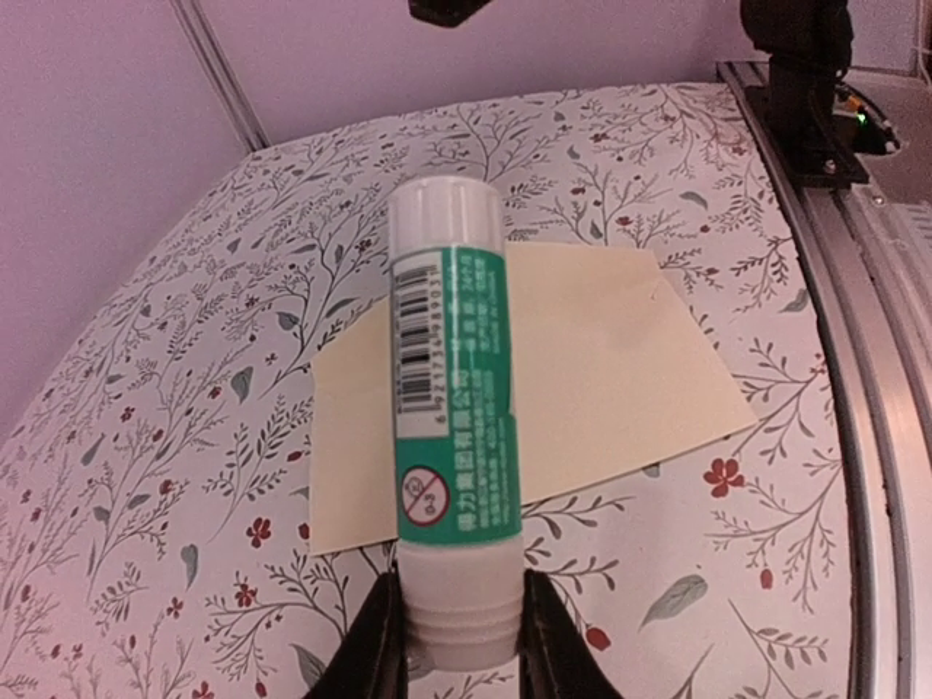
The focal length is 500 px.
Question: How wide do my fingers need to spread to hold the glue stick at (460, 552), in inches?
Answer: ~0.8 inches

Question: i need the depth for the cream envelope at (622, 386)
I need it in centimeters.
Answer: ~23.5 centimeters

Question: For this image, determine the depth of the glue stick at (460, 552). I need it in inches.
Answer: ~3.0 inches

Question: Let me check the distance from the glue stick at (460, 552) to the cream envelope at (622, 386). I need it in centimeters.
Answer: ~17.8 centimeters

